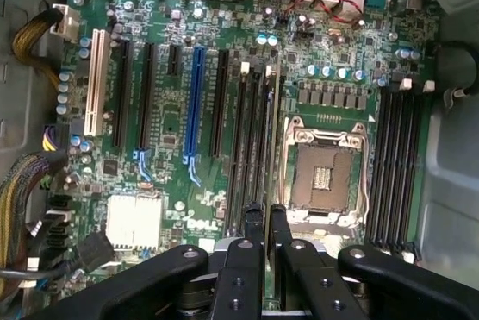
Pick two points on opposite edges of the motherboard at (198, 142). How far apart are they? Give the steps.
Real span ≈ 26.4 cm
Edge pixels: (67, 141), (377, 144)
Span in the image = √((377 - 67)² + (144 - 141)²) = 310 px
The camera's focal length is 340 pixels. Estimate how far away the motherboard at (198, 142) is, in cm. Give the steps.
Distance from the camera = focal length × real span / span in the image = 340 × 26.4 / 310 = 29.0 cm
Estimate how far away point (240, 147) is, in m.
0.290
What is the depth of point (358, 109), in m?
0.294
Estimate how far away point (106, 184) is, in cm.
29.0
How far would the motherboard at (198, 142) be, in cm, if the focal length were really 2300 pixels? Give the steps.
Distance from the camera = focal length × real span / span in the image = 2300 × 26.4 / 310 = 195.9 cm
